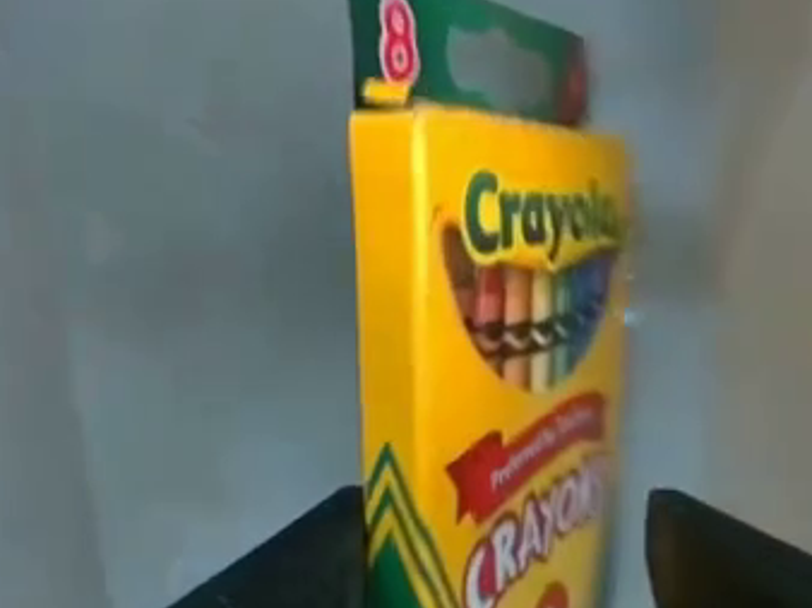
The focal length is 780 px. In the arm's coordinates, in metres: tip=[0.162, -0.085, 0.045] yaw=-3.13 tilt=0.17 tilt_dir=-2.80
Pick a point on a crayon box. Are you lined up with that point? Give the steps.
Crayon box: at (491, 400)
Going straight down, the gripper lands at: (511, 518)
Error right in the picture ~ -0.005 m
Error up in the picture ~ 0.019 m
Picture right, in the arm's axes = (cos(yaw), sin(yaw)) = (cos(-3.13), sin(-3.13)) = (-1.000, -0.012)
Picture up, in the arm's axes = (-sin(yaw), cos(yaw)) = (0.012, -1.000)
Move = error right * picture right + error up * picture up = -0.005 * (-1.000, -0.012) + 0.019 * (0.012, -1.000) = (0.005, -0.019) m
Target = tip + move = (0.162, -0.085) + (0.005, -0.019) = (0.167, -0.104) m
Length of the move = sqrt(0.005**2 + (-0.019)**2) = 0.01965 m
Lined up (within 0.02 m)? 0.01965 < 0.02, so yes
